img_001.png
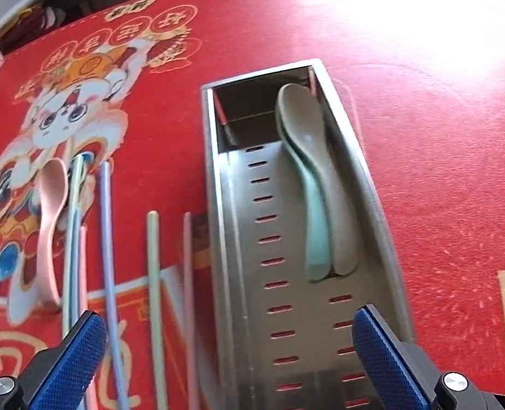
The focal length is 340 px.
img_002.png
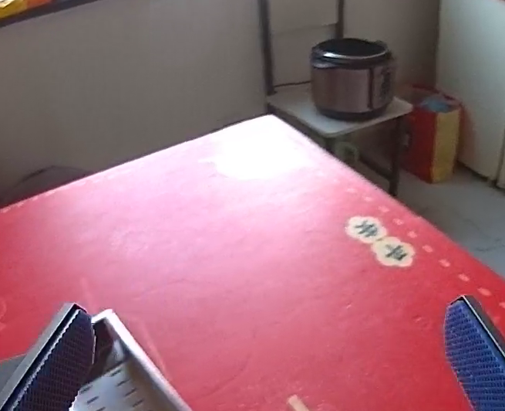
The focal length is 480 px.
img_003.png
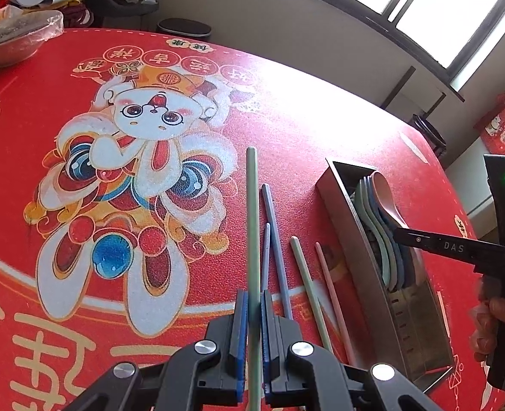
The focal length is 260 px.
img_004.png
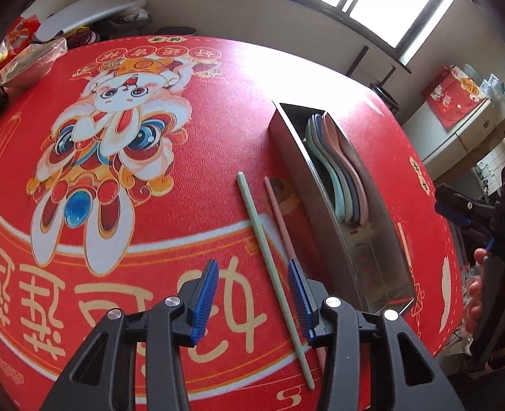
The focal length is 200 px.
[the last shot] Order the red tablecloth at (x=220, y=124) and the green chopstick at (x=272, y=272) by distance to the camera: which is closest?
Pretty sure it's the green chopstick.
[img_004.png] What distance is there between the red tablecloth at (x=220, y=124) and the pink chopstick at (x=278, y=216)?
About 5.4 inches, straight-line.
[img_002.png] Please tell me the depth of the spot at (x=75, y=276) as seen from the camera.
Around 23.0 inches.
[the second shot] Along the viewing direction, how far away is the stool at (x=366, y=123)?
The camera is 57.9 inches from the stool at (x=366, y=123).
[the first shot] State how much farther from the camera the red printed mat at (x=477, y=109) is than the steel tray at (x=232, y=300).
2.9 inches more distance.
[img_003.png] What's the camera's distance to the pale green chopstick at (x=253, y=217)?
It's roughly 5.2 inches from the lens.
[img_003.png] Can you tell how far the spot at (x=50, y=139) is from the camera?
Looks like 8.9 inches.
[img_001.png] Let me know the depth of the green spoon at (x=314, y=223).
The camera is 7.9 inches from the green spoon at (x=314, y=223).
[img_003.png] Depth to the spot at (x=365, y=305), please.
Roughly 9.3 inches from the viewpoint.
